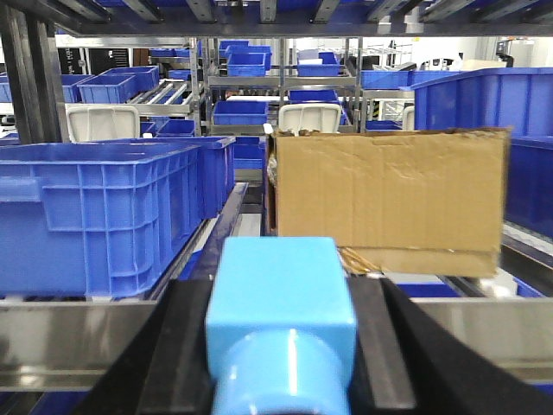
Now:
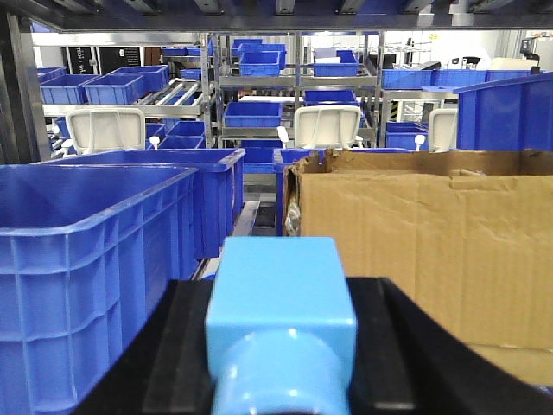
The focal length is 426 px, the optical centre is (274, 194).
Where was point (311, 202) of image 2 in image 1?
[283, 155]
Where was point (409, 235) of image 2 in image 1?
[347, 176]
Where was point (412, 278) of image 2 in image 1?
[350, 205]
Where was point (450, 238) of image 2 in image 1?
[374, 177]
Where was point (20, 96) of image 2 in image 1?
[46, 90]
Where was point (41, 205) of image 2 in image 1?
hidden
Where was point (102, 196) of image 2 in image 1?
hidden
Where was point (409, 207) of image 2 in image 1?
[347, 157]
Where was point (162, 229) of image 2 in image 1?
[177, 183]
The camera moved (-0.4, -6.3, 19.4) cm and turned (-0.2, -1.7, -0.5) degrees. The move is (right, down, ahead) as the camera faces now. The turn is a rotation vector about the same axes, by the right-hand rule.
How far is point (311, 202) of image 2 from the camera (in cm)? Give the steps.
Same point in image 1: (283, 155)
Lens distortion: small
With the camera's turn undone = (283, 155) rotated by (0.2, 1.7, 0.5) degrees = (296, 154)
Disparity in y = 154 − 202 = -48 px
Pixels from centre = 154 − 194 = -40 px
Depth = (focal length × move down − pixels from centre × move ahead) ÷ disparity = (426 × (-6.3) − (-40) × 19.4) ÷ (-48) = (-2683.8 − (-776)) ÷ (-48) = -1907.8 ÷ (-48) = 39.7 cm
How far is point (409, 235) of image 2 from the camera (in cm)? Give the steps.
Same point in image 1: (347, 176)
Lens distortion: small
With the camera's turn undone = (347, 176) rotated by (0.2, 1.7, 0.5) degrees = (360, 175)
Disparity in y = 175 − 235 = -60 px
Pixels from centre = 175 − 194 = -19 px
Depth = (focal length × move down − pixels from centre × move ahead) ÷ disparity = (426 × (-6.3) − (-19) × 19.4) ÷ (-60) = (-2683.8 − (-368.6)) ÷ (-60) = -2315.2 ÷ (-60) = 38.6 cm
